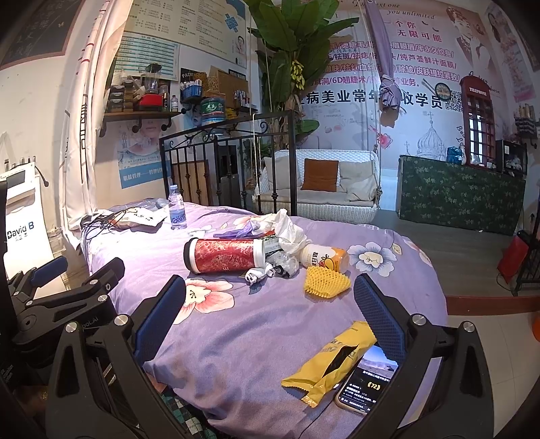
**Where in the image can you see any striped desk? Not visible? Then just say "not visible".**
not visible

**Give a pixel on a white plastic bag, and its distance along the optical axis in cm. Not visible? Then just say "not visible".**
x=289, y=230, 47.9 centimeters

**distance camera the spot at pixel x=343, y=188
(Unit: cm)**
183.8

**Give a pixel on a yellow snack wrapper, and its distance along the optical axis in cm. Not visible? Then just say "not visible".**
x=332, y=361, 17.7 centimeters

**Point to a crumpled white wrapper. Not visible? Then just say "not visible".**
x=258, y=274

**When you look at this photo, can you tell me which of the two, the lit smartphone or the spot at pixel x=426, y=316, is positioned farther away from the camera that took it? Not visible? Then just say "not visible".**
spot at pixel x=426, y=316

